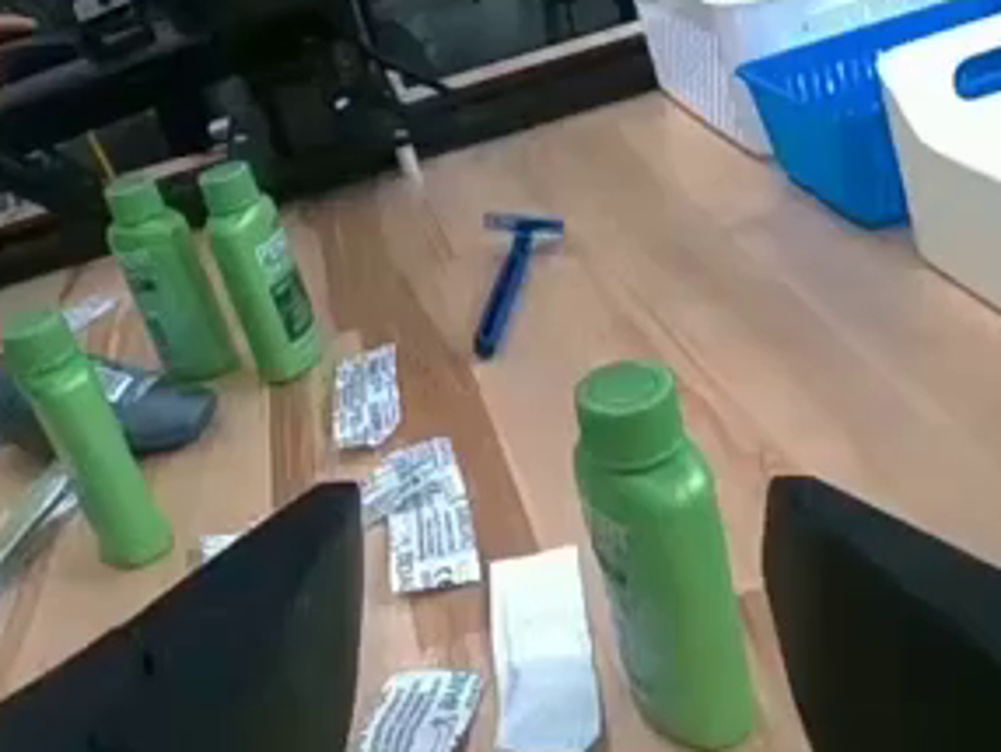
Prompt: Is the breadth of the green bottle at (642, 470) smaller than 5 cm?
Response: yes

